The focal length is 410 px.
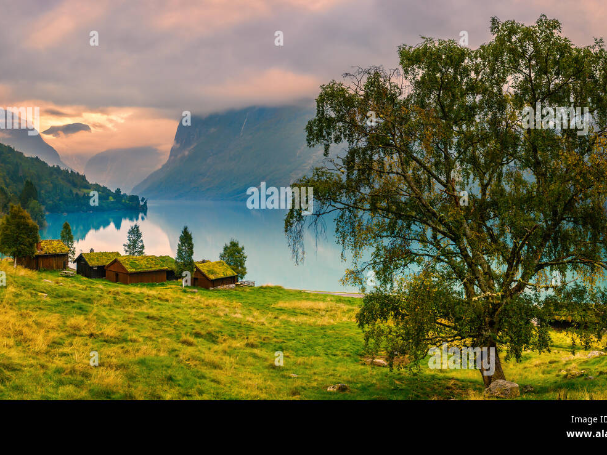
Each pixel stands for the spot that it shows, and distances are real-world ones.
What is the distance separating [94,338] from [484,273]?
20.2 meters

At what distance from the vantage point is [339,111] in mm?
18079

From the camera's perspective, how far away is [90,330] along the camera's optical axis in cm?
2297

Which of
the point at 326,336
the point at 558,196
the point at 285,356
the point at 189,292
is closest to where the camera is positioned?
the point at 558,196

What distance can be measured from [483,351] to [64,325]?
22.0m

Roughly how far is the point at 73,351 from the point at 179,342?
730 cm

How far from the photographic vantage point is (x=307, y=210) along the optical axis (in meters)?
17.5

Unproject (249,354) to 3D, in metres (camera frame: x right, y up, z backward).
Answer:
(-3.40, -7.91, -25.30)

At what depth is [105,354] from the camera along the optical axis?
62.9 ft

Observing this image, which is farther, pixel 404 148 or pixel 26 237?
pixel 26 237

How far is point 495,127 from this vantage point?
58.7ft

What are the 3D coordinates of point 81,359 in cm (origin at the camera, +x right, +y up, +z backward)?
(-981, -586, -1753)

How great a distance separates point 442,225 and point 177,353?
1530 centimetres

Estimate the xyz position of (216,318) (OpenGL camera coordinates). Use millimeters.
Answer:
(-7742, -8099, -35885)

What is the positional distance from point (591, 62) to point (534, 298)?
30.8 feet

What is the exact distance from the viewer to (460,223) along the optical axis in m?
17.4

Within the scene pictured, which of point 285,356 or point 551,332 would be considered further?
point 551,332

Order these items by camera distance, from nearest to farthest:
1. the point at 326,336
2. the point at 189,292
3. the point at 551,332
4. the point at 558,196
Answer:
the point at 558,196
the point at 326,336
the point at 551,332
the point at 189,292

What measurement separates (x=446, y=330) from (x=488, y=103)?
990 cm

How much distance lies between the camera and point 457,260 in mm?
18991

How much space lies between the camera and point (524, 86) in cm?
1762

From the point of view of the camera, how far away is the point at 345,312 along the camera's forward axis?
5158 centimetres

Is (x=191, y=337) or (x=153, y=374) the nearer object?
(x=153, y=374)
